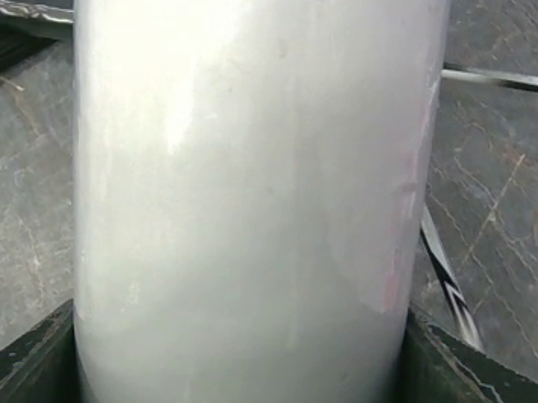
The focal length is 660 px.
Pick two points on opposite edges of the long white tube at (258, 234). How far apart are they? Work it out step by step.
Actual size ≈ 5.6 cm
Edge pixels: (76, 234), (416, 234)
Apparent size = 416 − 76 = 340 px
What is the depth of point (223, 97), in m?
0.090
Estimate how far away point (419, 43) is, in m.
0.097
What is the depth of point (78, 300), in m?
0.114
